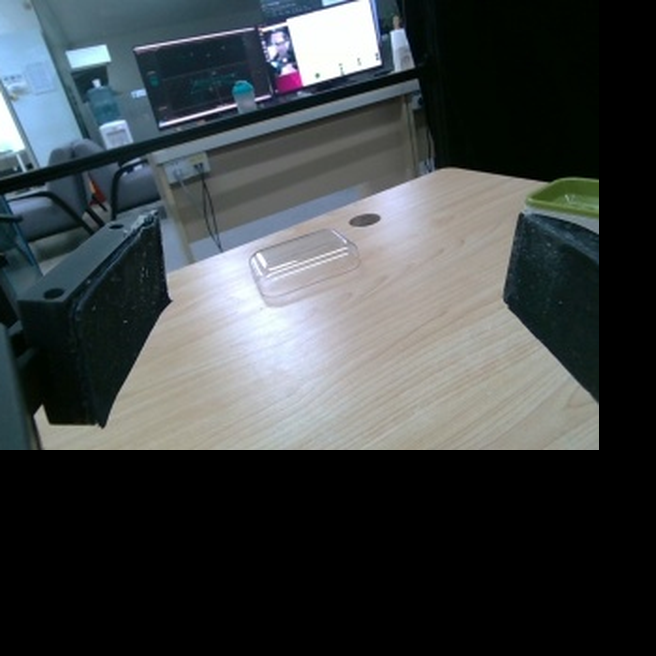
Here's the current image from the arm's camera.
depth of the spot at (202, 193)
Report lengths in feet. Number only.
4.8
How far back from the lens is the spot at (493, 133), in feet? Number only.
3.9
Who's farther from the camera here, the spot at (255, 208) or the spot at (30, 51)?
spot at (30, 51)
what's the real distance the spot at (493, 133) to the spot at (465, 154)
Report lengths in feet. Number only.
0.3
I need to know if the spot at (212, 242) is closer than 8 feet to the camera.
Yep
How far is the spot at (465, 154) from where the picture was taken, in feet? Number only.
4.0
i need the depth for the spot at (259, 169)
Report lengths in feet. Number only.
4.9
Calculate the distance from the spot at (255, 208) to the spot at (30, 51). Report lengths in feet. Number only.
9.3
